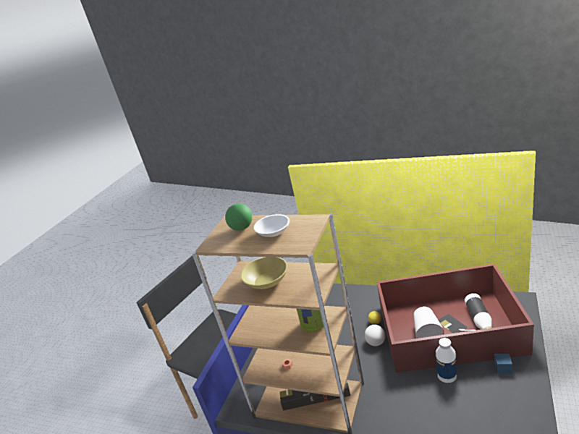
Euclidean point 341,412–the card seen at 451,324 - 0.49 metres
farthest of the card seen at 451,324 and the bowl seen at 271,225 - the card
point 518,335 depth estimate - 1.33 metres
point 522,227 depth estimate - 1.80 metres
